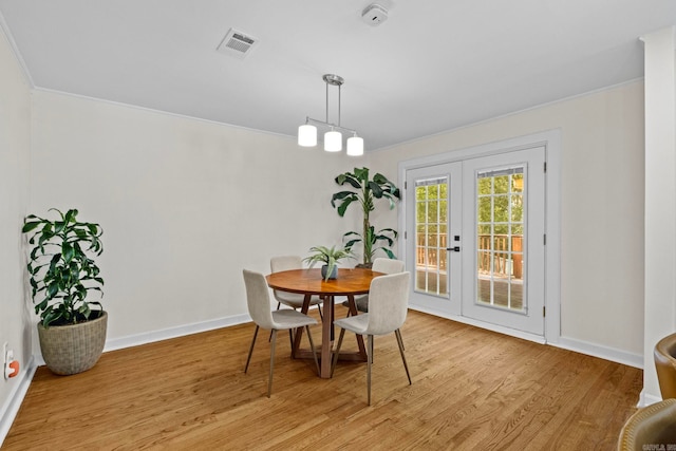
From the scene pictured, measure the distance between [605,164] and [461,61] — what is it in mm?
1710

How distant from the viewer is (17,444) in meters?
1.83

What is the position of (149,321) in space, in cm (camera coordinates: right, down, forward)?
(-197, 100, 341)

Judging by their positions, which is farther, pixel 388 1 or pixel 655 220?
pixel 655 220

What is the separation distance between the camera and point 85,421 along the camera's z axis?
2041 mm

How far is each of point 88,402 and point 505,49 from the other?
3.76 meters

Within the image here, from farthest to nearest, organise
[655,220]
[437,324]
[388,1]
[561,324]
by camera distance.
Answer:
[437,324]
[561,324]
[655,220]
[388,1]

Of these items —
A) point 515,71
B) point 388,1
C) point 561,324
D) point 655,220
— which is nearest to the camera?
point 388,1

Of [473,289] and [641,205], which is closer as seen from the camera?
[641,205]

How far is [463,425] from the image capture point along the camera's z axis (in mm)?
2006

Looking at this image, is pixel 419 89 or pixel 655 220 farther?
pixel 419 89

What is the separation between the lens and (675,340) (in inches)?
54.4

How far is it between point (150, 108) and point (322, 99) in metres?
1.81

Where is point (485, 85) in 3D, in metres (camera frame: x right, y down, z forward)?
(1.27, -1.21, 2.82)

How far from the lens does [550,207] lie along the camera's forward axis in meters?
3.30

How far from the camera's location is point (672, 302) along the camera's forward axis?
2057 millimetres

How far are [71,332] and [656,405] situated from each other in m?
3.35

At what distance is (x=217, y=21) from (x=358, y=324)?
86.9 inches

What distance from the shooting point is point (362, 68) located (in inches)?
99.0

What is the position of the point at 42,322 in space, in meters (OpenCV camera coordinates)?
(-2.28, 0.75, 2.53)

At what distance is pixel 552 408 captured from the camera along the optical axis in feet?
7.15

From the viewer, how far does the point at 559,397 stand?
2.30 meters

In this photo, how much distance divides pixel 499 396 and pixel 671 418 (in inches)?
67.5
